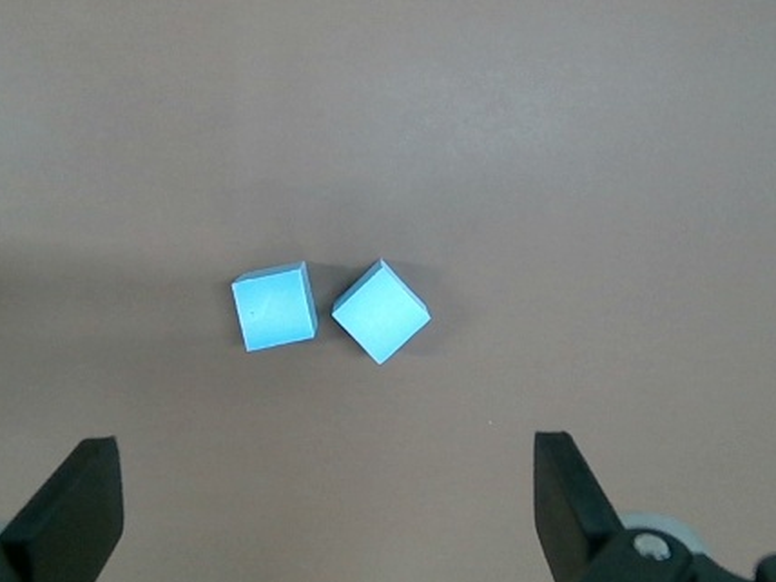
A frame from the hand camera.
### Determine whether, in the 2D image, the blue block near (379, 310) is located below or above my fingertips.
above

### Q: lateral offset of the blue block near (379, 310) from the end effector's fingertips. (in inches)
0.8 inches right

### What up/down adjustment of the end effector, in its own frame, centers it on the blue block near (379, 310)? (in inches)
3.7 inches down

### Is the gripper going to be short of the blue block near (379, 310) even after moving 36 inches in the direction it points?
no

